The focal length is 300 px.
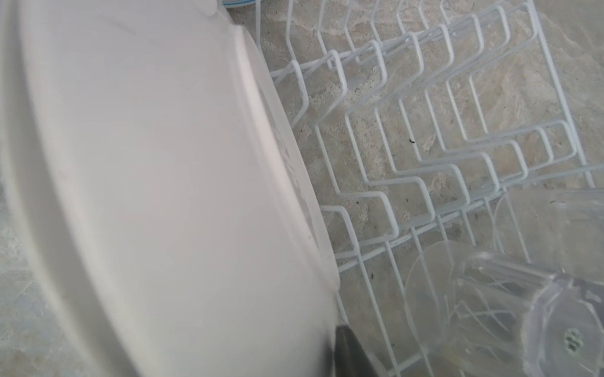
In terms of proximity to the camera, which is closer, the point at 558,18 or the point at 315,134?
the point at 315,134

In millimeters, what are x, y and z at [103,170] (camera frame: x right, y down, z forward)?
(-32, -3, 47)

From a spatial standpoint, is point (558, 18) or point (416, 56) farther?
point (558, 18)

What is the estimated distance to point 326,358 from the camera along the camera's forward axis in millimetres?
90

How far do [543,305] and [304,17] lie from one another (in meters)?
0.250

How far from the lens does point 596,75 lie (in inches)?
13.83

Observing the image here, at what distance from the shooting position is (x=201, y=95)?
6.2cm

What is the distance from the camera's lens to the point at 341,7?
0.868ft

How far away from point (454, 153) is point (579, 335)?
0.162m

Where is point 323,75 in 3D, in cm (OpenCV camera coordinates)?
(1.8, -9.2, 25.5)

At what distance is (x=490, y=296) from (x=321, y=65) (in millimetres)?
199

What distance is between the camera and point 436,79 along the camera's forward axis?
0.286 meters

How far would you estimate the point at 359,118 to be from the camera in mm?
261

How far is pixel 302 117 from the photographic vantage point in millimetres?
247

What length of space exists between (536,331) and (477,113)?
0.206m

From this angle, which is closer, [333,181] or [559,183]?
[333,181]

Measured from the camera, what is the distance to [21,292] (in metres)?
0.188

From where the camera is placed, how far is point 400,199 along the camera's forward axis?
0.266 meters

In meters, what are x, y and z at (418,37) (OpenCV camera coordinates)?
(0.110, -0.136, 0.281)

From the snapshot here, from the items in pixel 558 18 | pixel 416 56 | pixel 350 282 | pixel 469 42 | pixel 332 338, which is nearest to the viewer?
pixel 332 338

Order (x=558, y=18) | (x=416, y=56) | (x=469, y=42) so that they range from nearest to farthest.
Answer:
(x=416, y=56) < (x=469, y=42) < (x=558, y=18)

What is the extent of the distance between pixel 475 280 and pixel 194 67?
0.193 m

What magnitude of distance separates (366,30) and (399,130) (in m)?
0.092
